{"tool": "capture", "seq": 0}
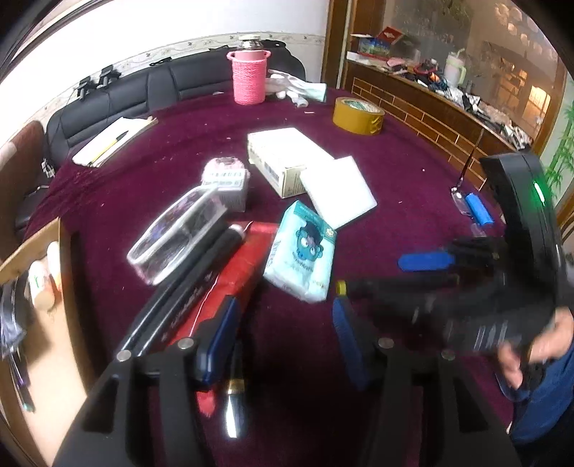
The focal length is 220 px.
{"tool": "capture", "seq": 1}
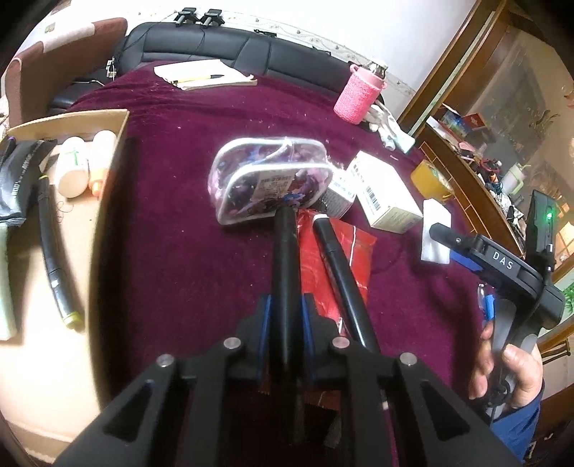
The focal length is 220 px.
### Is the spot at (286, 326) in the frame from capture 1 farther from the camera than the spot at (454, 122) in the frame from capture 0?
no

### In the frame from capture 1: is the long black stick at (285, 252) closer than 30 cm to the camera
yes

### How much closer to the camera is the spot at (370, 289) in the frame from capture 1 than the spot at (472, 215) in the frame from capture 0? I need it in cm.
7.7 cm

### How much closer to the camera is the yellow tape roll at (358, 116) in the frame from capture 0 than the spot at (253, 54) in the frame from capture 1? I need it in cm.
57.1 cm

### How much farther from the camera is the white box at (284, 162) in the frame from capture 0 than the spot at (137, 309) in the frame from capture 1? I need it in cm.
11.8 cm

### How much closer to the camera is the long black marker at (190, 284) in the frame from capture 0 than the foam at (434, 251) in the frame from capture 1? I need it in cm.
6.3 cm

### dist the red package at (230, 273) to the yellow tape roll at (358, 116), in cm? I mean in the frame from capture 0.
38.6 cm

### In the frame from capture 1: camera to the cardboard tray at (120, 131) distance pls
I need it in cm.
14.3 cm

